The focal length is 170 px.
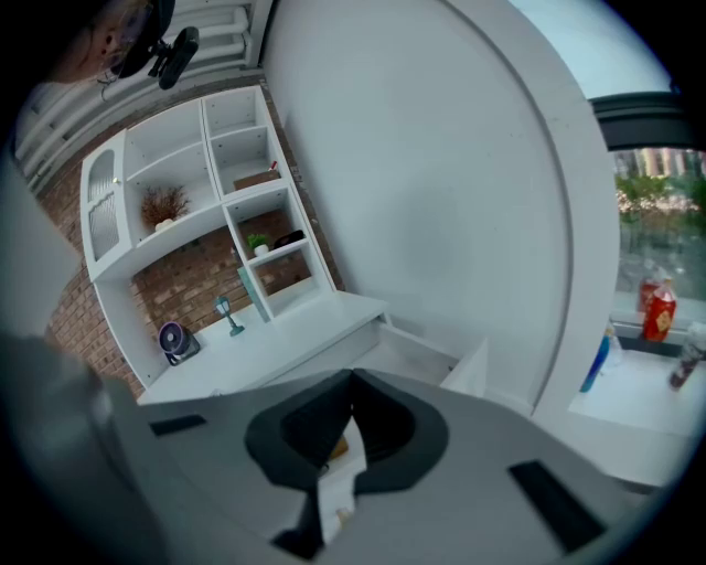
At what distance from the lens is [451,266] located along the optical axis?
1.355 feet

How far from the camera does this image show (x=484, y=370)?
0.21m

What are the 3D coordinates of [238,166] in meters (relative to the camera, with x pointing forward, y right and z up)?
(0.689, -0.624, 0.640)

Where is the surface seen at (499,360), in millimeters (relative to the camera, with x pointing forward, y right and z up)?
(368, 429, -227)

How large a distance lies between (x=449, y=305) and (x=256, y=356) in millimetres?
573

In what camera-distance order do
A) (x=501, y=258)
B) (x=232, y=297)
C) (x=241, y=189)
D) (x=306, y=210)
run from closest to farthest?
(x=501, y=258), (x=241, y=189), (x=232, y=297), (x=306, y=210)

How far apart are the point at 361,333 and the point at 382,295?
350mm

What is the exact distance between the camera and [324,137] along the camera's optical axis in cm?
58.5

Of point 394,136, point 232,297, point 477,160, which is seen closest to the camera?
point 477,160

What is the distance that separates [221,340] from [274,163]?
843 mm

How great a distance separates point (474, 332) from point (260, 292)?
0.75m

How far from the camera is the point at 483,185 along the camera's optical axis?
263 millimetres

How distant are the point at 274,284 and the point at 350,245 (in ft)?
1.59

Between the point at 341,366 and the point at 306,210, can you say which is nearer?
the point at 341,366

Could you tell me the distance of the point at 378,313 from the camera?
40.9 cm

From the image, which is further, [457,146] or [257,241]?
[257,241]

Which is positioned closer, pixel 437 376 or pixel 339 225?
pixel 437 376

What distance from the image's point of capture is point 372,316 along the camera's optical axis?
0.40m

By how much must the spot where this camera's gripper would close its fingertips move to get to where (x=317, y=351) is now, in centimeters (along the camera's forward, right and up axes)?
(23.1, -7.0, -9.4)

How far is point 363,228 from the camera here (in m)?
0.67

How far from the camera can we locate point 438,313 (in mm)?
518

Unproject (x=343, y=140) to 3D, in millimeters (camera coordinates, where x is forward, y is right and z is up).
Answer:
(516, -36, 541)

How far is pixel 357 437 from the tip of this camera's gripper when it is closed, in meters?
0.26

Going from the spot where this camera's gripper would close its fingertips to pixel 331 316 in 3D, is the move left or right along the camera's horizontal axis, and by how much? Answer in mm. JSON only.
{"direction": "left", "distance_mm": 56}

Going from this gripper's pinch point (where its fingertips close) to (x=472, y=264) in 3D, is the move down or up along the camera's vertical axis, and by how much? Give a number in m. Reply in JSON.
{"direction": "up", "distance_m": 0.100}

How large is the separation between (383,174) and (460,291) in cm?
42.0

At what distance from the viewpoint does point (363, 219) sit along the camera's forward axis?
0.64 metres
